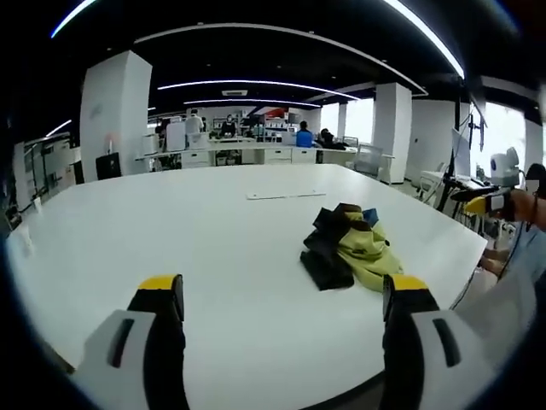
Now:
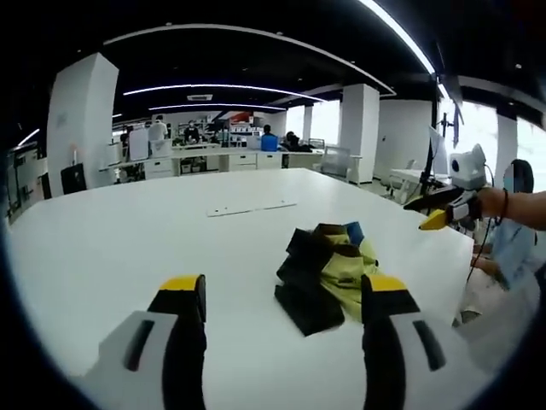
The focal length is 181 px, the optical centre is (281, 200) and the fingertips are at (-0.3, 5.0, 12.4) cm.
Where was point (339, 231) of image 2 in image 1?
[355, 209]
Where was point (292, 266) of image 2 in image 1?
[316, 237]
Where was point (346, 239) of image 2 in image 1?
[361, 216]
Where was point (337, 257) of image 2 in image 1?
[352, 231]
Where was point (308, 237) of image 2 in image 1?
[331, 214]
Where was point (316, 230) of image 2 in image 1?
[337, 208]
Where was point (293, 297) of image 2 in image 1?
[314, 260]
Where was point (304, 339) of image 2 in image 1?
[319, 293]
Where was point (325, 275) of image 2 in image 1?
[341, 245]
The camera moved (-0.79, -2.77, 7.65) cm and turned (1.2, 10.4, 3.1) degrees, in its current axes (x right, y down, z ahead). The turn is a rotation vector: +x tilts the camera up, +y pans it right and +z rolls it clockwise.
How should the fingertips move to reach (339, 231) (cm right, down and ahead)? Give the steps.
Match in image 1: (355, 209)
Lens distortion: small
Without the rotation = (355, 209) rotated by (-1.2, -10.4, -3.1) degrees = (319, 209)
Parallax in y = 209 − 231 = -22 px
Pixels from centre = 209 − 200 = 9 px
Depth = (focal length × move down − pixels from centre × move ahead) / parallax = (181 × (-2.77) − 9 × 7.65) / (-22) = (-501.37 − 68.85) / (-22) = -570.22 / (-22) = 25.9 cm
Right of the camera ≈ 8.7 cm
Down from the camera ≈ 4.6 cm
From the fingertips = (right, down, depth) − fingertips = (8.7, 4.6, 25.9) − (-0.3, 5.0, 12.4) = (9.0, -0.4, 13.5) cm
Between the fingers? no
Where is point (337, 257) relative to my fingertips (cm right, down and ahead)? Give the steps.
Match in image 1: (352, 231)
Lens distortion: too large to triangulate
Depth ≈ 26.0 cm
Right of the camera ≈ 8.7 cm
Down from the camera ≈ 8.8 cm
From the fingertips = (right, down, depth) − fingertips = (8.7, 8.8, 26.0) − (-0.3, 5.0, 12.4) = (9.0, 3.8, 13.6) cm
Between the fingers? no
